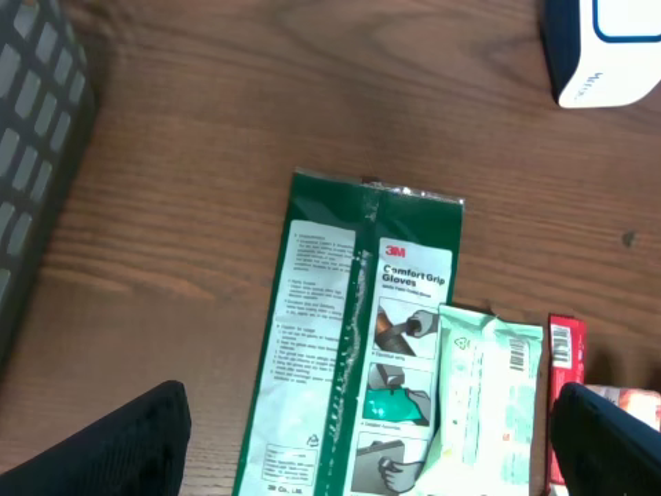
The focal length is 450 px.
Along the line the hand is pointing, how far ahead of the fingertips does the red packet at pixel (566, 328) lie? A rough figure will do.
22 cm
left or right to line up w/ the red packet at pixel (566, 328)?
Right
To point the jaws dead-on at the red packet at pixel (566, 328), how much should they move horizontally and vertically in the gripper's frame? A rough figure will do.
Right 16 cm, down 14 cm
